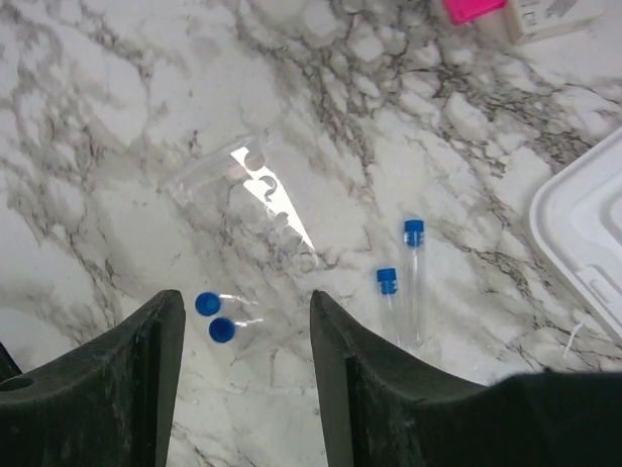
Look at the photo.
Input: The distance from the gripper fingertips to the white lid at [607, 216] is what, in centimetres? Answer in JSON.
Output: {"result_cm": 25.9}
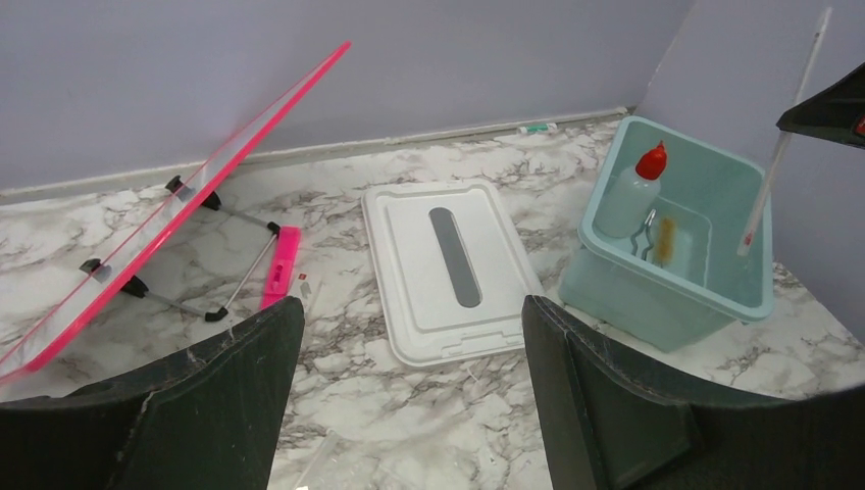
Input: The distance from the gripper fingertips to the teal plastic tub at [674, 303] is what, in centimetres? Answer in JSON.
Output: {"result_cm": 43.9}
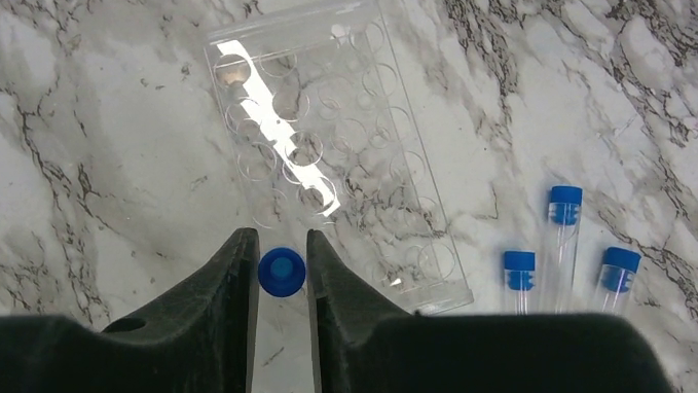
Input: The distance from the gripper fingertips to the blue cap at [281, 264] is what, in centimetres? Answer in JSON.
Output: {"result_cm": 3.0}
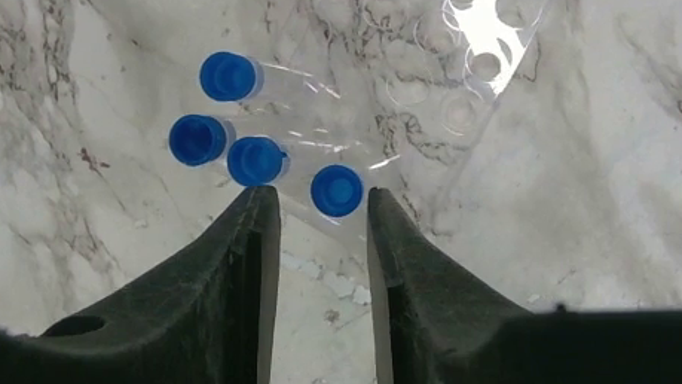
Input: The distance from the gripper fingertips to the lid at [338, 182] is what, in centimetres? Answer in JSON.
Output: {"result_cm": 1.1}
